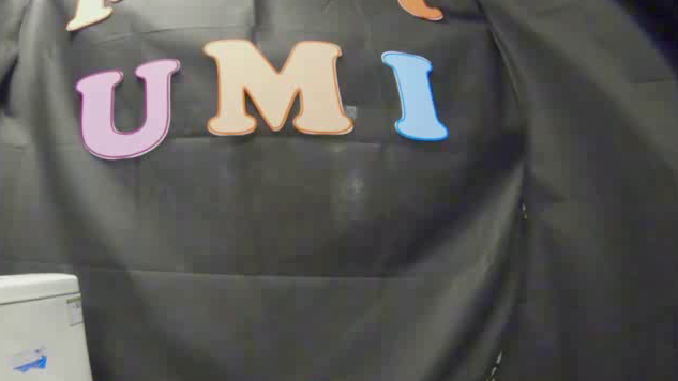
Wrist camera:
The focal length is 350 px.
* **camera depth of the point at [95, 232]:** 69.7 cm
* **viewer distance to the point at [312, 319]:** 77.0 cm
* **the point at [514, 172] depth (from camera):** 100.5 cm
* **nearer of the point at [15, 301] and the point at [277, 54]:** the point at [15, 301]
